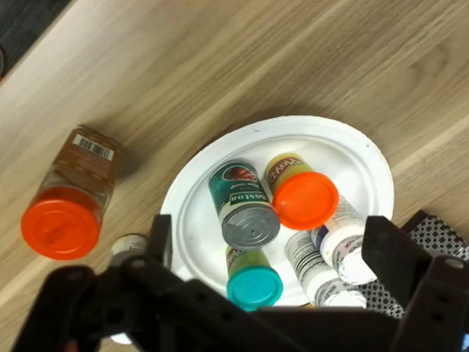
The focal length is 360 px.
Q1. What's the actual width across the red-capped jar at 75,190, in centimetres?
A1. Around 4.2 cm.

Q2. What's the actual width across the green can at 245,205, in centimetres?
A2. Around 4.1 cm.

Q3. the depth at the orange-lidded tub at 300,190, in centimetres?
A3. Around 27.0 cm.

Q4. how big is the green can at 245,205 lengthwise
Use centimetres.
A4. Around 7.5 cm.

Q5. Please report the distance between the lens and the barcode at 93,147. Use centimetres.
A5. Around 26.5 cm.

